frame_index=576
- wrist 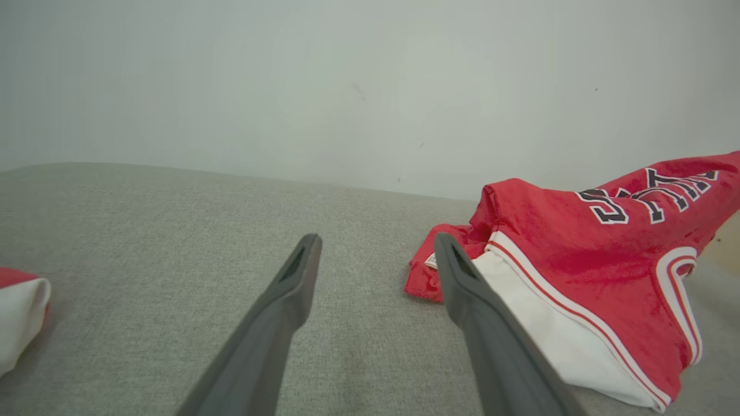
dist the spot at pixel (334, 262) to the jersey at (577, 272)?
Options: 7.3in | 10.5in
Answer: 7.3in
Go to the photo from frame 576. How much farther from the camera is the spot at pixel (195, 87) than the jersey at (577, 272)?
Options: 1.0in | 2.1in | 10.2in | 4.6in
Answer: 10.2in
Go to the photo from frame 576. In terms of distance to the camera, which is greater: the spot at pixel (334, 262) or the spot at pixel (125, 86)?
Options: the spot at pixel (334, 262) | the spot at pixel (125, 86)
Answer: the spot at pixel (125, 86)
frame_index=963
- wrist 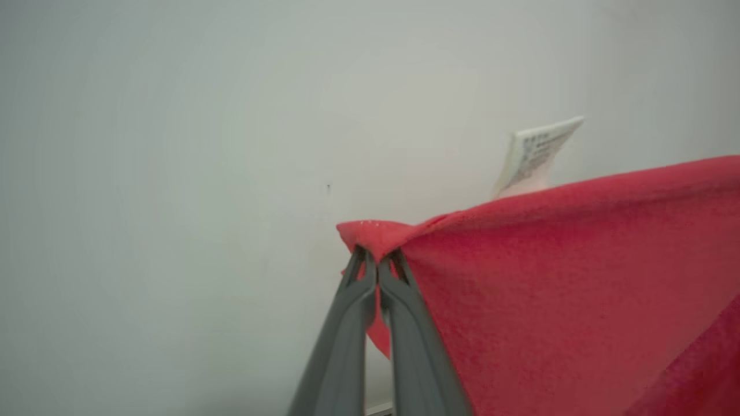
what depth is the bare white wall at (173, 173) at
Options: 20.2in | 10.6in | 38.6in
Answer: 10.6in
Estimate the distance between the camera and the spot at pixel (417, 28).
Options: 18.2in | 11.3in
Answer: 11.3in
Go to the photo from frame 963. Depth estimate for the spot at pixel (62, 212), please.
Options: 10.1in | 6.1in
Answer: 10.1in
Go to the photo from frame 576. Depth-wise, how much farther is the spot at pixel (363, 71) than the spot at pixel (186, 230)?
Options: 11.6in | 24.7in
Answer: 11.6in
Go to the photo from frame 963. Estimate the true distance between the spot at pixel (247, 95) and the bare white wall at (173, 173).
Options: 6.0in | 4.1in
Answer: 4.1in
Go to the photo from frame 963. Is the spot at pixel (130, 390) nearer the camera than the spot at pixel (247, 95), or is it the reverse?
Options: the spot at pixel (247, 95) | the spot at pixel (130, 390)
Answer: the spot at pixel (247, 95)
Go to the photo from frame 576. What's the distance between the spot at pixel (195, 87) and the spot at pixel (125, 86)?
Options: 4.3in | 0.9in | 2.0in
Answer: 4.3in
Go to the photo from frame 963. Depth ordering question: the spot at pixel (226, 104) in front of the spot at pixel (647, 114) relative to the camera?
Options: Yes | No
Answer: Yes
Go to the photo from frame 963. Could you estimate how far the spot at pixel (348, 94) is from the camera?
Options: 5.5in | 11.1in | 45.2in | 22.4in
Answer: 11.1in
